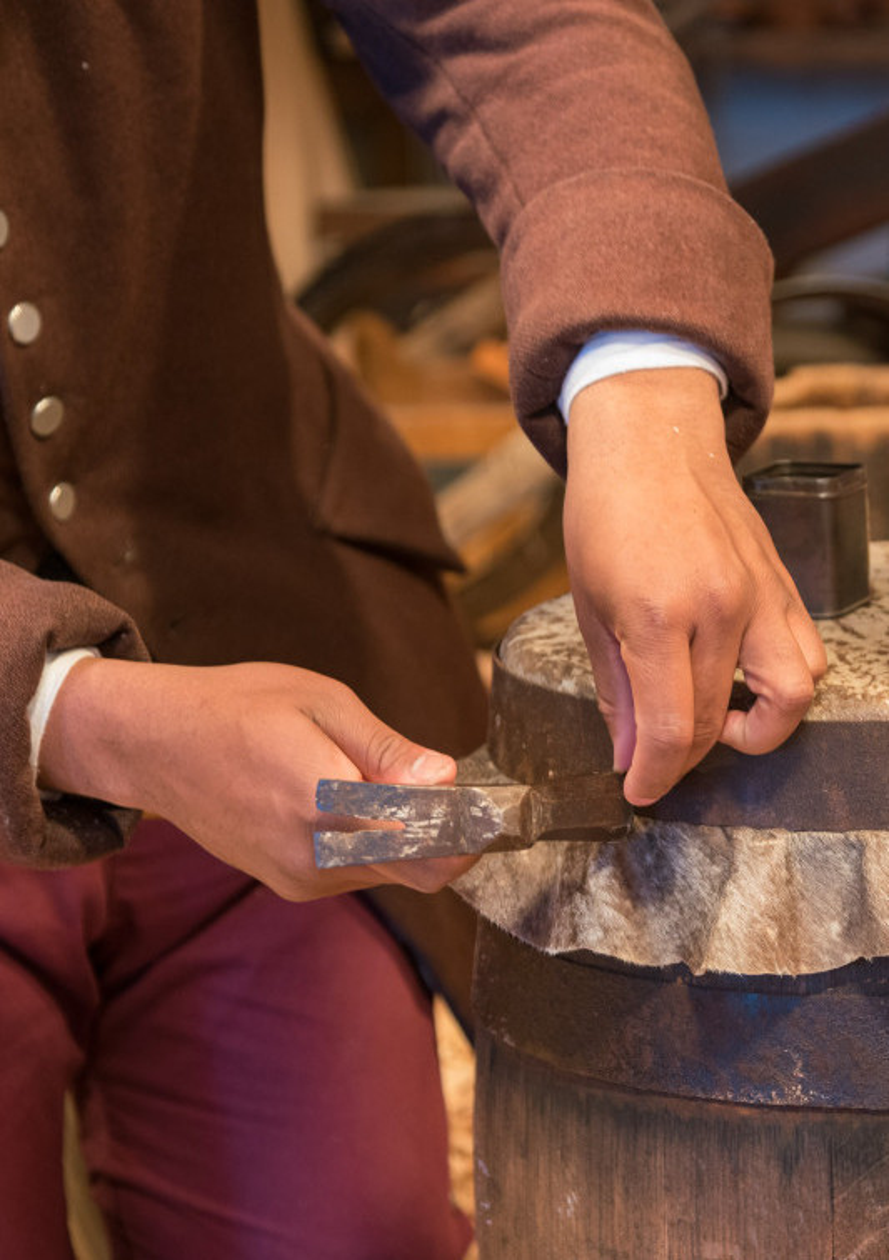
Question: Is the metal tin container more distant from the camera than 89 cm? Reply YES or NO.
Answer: YES

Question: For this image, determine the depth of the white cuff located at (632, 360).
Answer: 109.4 cm

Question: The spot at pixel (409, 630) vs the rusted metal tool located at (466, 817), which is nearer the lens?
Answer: The rusted metal tool located at (466, 817)

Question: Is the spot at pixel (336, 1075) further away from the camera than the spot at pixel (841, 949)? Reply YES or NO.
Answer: YES

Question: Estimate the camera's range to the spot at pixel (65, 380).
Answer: 123.6 cm

